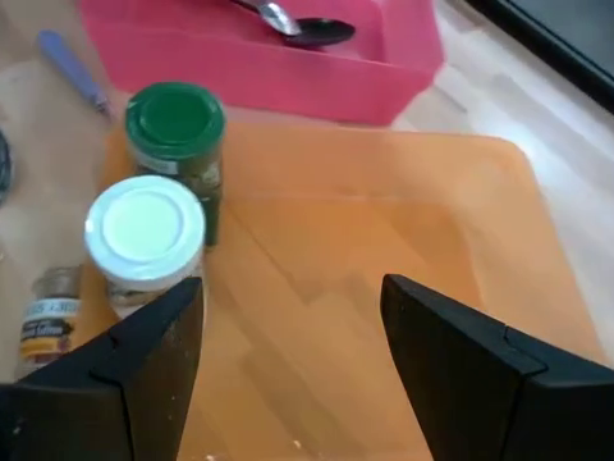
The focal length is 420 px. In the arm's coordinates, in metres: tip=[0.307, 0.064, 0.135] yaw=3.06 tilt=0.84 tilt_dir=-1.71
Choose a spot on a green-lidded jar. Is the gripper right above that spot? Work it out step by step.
Green-lidded jar: pixel (174, 138)
Going straight down, the gripper lands at: (266, 378)
Offset right in the picture ≈ -0.047 m
Offset up in the picture ≈ 0.081 m
Picture right, in the arm's axes = (cos(yaw), sin(yaw)) = (cos(3.06), sin(3.06)) = (-0.997, 0.082)
Picture up, in the arm's axes = (-sin(yaw), cos(yaw)) = (-0.082, -0.997)
Move = offset right × picture right + offset up × picture up = -0.047 × (-0.997, 0.082) + 0.081 × (-0.082, -0.997) = (0.040, -0.085) m
Target = tip + move = (0.307, 0.064) + (0.040, -0.085) = (0.347, -0.021) m
Length of the move = √(0.040² + (-0.085)²) = 0.094 m
Lined up (within 0.02 m)? 0.094 ≥ 0.02, so no
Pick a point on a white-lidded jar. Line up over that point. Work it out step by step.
White-lidded jar: pixel (146, 238)
Going straight down, the gripper lands at: (266, 378)
Offset right in the picture ≈ -0.052 m
Offset up in the picture ≈ 0.034 m
Picture right, in the arm's axes = (cos(yaw), sin(yaw)) = (cos(3.06), sin(3.06)) = (-0.997, 0.082)
Picture up, in the arm's axes = (-sin(yaw), cos(yaw)) = (-0.082, -0.997)
Move = offset right × picture right + offset up × picture up = -0.052 × (-0.997, 0.082) + 0.034 × (-0.082, -0.997) = (0.049, -0.038) m
Target = tip + move = (0.307, 0.064) + (0.049, -0.038) = (0.356, 0.026) m
Length of the move = √(0.049² + (-0.038)²) = 0.062 m
Lined up to begin with (within 0.02 m)? 0.062 ≥ 0.02, so no
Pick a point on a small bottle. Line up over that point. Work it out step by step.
Small bottle: pixel (46, 331)
Going straight down, the gripper lands at: (266, 378)
Offset right in the picture ≈ -0.110 m
Offset up in the picture ≈ 0.014 m
Picture right, in the arm's axes = (cos(yaw), sin(yaw)) = (cos(3.06), sin(3.06)) = (-0.997, 0.082)
Picture up, in the arm's axes = (-sin(yaw), cos(yaw)) = (-0.082, -0.997)
Move = offset right × picture right + offset up × picture up = -0.110 × (-0.997, 0.082) + 0.014 × (-0.082, -0.997) = (0.109, -0.023) m
Target = tip + move = (0.307, 0.064) + (0.109, -0.023) = (0.416, 0.041) m
Length of the move = √(0.109² + (-0.023)²) = 0.111 m
Lined up to begin with (within 0.02 m)? 0.111 ≥ 0.02, so no
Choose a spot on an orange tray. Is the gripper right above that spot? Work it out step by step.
Orange tray: pixel (392, 255)
Going straight down, the gripper lands at: (266, 378)
Offset right in the picture ≈ 0.088 m
Offset up in the picture ≈ 0.082 m
Picture right, in the arm's axes = (cos(yaw), sin(yaw)) = (cos(3.06), sin(3.06)) = (-0.997, 0.082)
Picture up, in the arm's axes = (-sin(yaw), cos(yaw)) = (-0.082, -0.997)
Move = offset right × picture right + offset up × picture up = 0.088 × (-0.997, 0.082) + 0.082 × (-0.082, -0.997) = (-0.094, -0.075) m
Target = tip + move = (0.307, 0.064) + (-0.094, -0.075) = (0.213, -0.011) m
Length of the move = √((-0.094)² + (-0.075)²) = 0.120 m
Lined up (within 0.02 m)? 0.120 ≥ 0.02, so no
